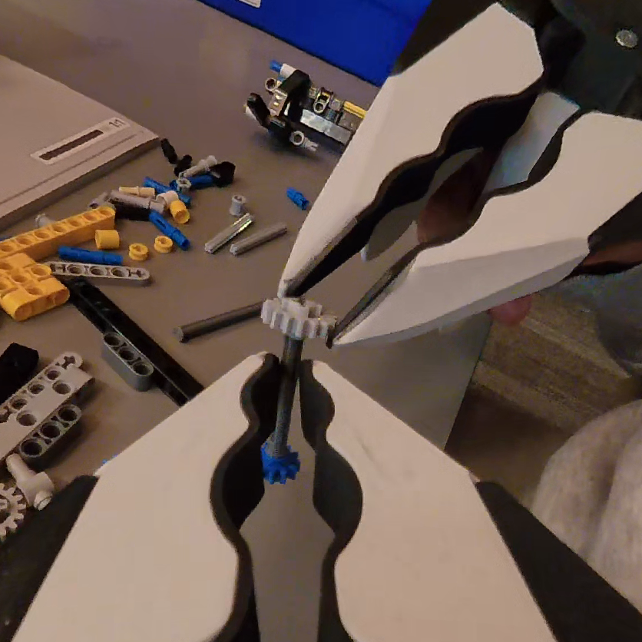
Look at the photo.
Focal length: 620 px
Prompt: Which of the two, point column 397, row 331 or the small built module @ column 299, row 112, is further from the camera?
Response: The small built module @ column 299, row 112

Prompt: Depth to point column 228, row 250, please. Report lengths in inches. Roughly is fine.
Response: 11 inches

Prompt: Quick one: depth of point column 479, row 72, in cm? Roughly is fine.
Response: 17 centimeters

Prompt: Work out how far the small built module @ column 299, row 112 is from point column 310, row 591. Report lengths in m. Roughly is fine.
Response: 0.31 meters

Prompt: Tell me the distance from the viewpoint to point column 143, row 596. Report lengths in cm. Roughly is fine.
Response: 7 centimeters

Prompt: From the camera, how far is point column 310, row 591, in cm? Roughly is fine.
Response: 17 centimeters

